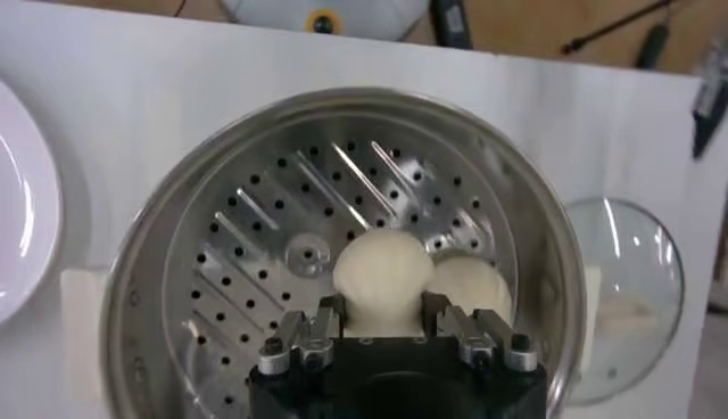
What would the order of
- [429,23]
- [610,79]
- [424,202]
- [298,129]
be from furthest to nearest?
1. [429,23]
2. [610,79]
3. [424,202]
4. [298,129]

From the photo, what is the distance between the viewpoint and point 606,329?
442mm

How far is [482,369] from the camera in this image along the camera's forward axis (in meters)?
0.146

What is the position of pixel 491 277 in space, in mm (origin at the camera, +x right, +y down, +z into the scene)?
(96, 46, 287)

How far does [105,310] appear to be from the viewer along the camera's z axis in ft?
0.657

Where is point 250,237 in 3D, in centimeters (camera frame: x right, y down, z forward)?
(-8.6, 1.5, 27.8)

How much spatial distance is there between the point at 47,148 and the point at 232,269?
0.241m

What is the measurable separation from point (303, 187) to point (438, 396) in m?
0.188

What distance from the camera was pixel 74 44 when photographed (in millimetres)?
367

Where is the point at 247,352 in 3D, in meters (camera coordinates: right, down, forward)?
(-0.094, 0.106, 0.293)

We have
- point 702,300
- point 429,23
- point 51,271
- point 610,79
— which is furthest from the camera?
point 429,23

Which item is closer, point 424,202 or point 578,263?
point 578,263

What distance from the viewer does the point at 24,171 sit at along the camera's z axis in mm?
362

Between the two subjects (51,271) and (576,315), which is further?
(51,271)

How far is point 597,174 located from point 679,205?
134mm

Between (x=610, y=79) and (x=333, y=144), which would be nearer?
(x=333, y=144)

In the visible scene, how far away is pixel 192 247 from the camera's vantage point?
0.272 m

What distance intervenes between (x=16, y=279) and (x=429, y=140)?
42.6cm

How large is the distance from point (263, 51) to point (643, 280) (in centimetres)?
56.7

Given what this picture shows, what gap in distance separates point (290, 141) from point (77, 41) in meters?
0.277

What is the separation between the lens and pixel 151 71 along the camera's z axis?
0.383 metres

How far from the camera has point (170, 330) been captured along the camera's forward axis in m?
0.275

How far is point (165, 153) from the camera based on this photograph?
1.295 feet
